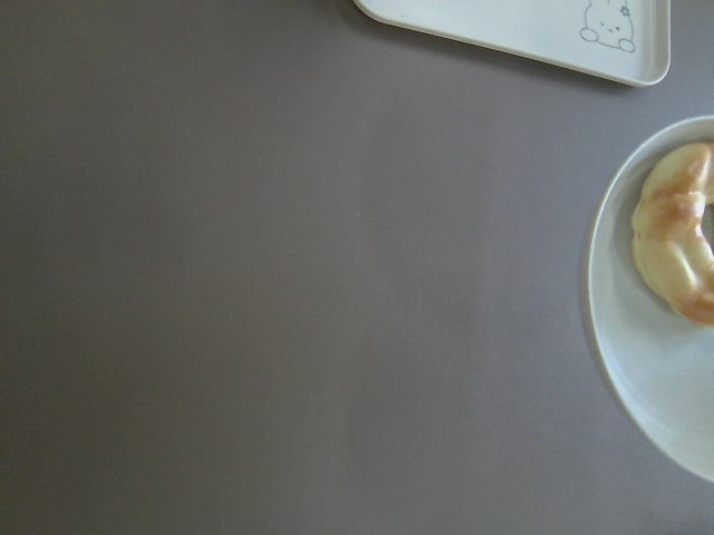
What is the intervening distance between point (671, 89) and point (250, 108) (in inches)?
15.49

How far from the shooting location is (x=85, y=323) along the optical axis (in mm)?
329

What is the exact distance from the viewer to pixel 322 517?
360mm

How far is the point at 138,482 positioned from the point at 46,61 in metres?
0.277

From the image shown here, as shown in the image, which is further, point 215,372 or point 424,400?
point 424,400

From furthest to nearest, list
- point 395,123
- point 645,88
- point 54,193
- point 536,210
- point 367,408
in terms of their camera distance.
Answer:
point 645,88 > point 536,210 > point 395,123 > point 367,408 > point 54,193

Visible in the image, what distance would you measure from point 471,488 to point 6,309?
342 millimetres

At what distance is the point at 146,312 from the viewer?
0.340m

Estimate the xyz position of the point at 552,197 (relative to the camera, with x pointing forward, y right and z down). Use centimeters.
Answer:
(43.8, 16.5, -6.1)

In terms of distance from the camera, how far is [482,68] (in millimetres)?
429

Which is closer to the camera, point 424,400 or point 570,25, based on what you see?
point 424,400

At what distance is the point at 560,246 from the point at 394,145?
0.542 feet

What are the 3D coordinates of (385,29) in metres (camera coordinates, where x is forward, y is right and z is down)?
(0.406, 0.022, -0.189)

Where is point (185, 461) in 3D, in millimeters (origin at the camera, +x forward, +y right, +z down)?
(338, -112, 125)

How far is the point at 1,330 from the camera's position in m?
0.315

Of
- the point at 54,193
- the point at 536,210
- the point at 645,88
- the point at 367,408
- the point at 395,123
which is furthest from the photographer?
the point at 645,88

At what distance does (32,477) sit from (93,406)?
0.171 ft

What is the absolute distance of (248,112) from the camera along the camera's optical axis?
0.370m

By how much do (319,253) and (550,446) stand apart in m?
0.242

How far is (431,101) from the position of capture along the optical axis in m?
0.412

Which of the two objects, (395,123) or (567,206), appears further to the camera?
(567,206)

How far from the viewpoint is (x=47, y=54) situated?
33.5 cm

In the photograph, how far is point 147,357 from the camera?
0.338 m
